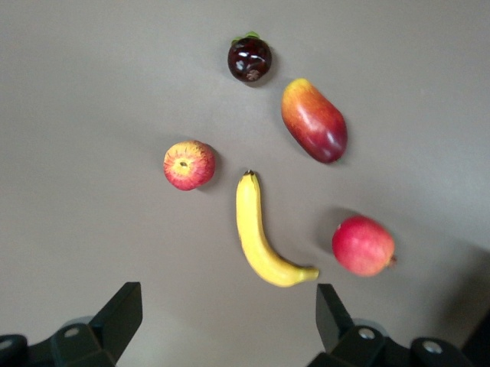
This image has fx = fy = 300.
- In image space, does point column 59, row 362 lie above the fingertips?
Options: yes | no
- no
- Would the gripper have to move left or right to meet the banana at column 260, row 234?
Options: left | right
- right
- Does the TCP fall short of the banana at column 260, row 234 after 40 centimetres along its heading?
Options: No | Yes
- No
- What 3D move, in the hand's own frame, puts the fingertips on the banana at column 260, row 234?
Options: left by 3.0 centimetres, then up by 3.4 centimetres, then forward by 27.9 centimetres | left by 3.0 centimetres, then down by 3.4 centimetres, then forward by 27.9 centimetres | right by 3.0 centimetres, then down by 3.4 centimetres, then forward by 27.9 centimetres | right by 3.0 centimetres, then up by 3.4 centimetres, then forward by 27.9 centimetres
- right by 3.0 centimetres, then down by 3.4 centimetres, then forward by 27.9 centimetres
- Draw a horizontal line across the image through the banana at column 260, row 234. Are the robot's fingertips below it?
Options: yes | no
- yes
